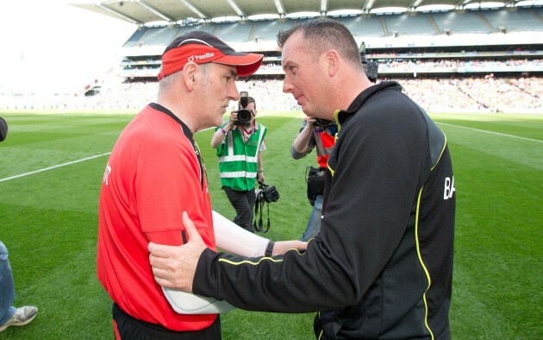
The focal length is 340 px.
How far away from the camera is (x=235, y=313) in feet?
11.3

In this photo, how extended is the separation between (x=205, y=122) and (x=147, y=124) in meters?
0.35

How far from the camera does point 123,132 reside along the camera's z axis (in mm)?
1514

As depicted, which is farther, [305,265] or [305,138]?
[305,138]

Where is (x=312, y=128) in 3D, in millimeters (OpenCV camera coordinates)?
(477, -487, 3979)

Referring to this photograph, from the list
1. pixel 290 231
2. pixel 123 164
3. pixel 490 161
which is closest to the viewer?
pixel 123 164

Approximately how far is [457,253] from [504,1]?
64.5 m

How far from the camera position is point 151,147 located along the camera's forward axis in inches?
51.4

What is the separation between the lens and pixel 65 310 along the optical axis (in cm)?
337

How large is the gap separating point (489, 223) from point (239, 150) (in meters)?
4.39

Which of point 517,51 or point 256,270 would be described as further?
point 517,51

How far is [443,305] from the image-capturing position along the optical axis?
1.54 meters

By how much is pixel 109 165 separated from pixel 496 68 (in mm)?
59837

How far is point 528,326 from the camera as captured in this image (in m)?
3.21

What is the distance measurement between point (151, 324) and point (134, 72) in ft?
225

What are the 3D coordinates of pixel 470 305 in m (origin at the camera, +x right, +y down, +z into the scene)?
(2.07, 1.40, 3.55)

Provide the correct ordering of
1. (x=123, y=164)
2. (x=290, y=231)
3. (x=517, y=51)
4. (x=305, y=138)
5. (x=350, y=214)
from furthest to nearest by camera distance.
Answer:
(x=517, y=51)
(x=290, y=231)
(x=305, y=138)
(x=123, y=164)
(x=350, y=214)

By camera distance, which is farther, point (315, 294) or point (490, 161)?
point (490, 161)

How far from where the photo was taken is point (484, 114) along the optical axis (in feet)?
112

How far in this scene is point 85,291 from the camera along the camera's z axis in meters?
3.70

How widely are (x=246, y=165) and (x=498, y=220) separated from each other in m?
4.48

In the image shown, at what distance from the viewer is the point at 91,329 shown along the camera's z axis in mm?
3117

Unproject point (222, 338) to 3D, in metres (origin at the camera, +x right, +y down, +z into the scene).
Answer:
(-0.43, 1.50, 3.04)
